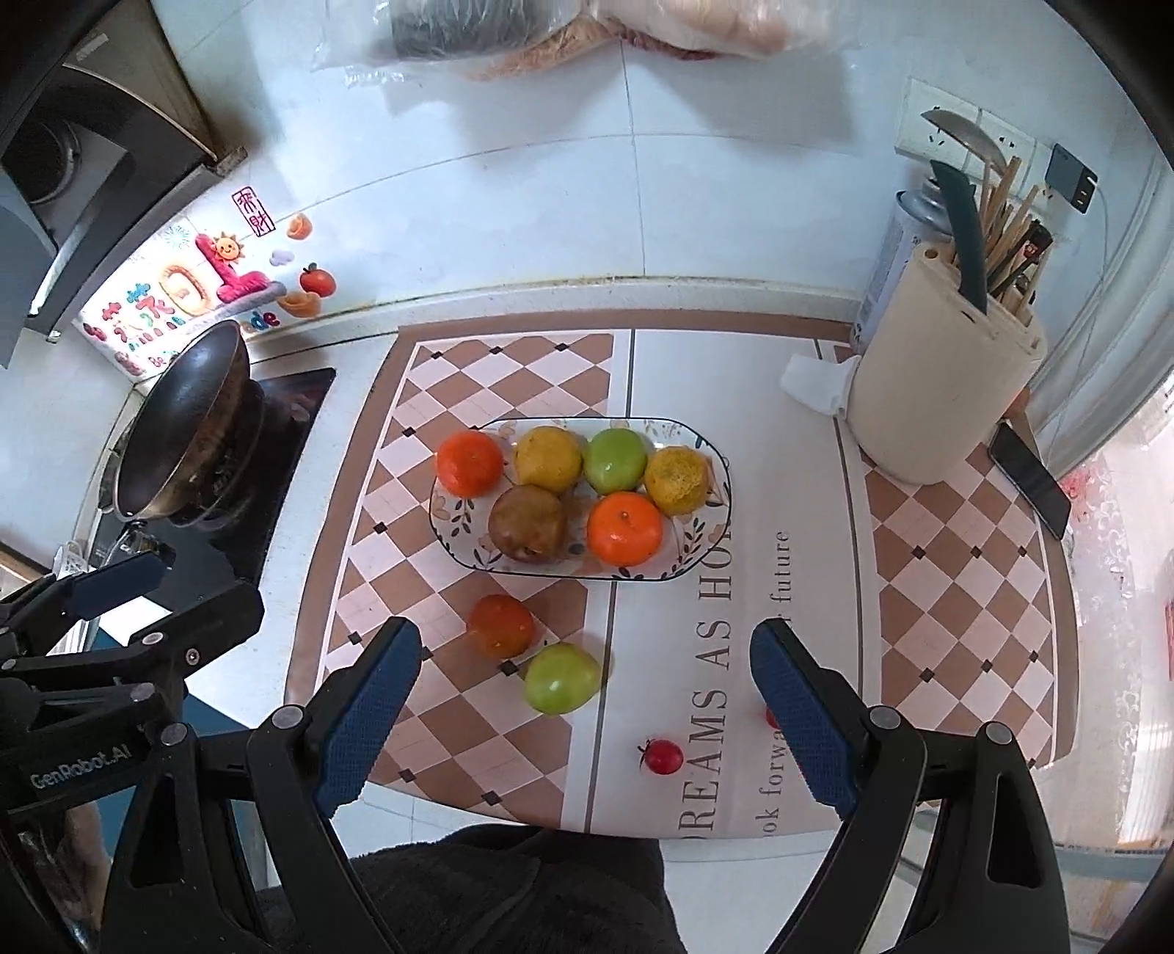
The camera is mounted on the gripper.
Input: To move the cream utensil holder at pixel (938, 396) away from the middle of the image, do I slide it left or right?
A) right
B) left
Output: A
Input: Would the cream utensil holder at pixel (938, 396) be cut away before the middle if you cropped the photo bit by bit from its right side?
A) yes
B) no
Output: A
Input: If the photo were a map with north at the top, would the small red cherry tomato at pixel (662, 756) be south of the green apple?
A) no
B) yes
Output: B
